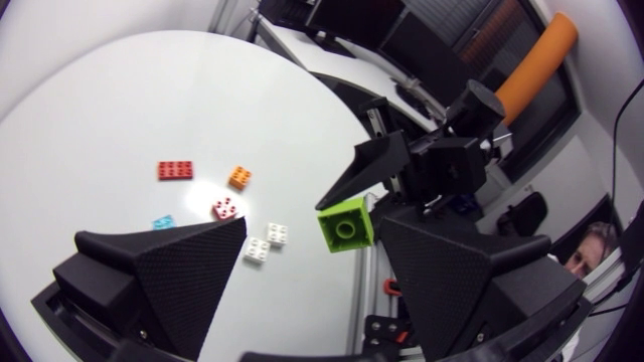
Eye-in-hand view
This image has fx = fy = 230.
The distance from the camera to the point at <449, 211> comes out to 225.4 centimetres.
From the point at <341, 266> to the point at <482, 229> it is 305.5 centimetres.
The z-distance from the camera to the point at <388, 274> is 37.7 centimetres.
